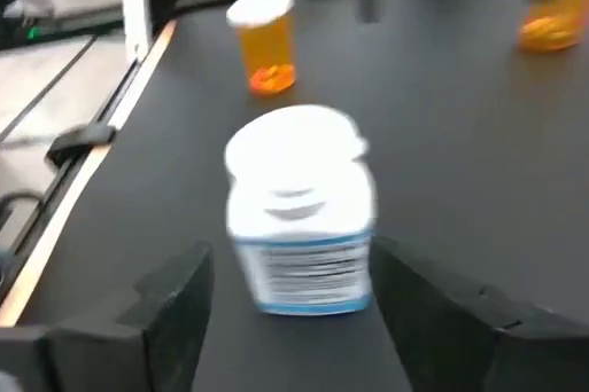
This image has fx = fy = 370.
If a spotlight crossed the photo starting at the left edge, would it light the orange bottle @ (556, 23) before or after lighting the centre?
after

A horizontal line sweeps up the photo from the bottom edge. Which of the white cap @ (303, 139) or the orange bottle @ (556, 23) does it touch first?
the white cap

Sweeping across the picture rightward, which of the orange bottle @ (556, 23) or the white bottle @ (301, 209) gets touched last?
the orange bottle

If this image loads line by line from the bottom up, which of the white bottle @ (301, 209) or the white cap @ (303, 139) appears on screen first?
the white bottle

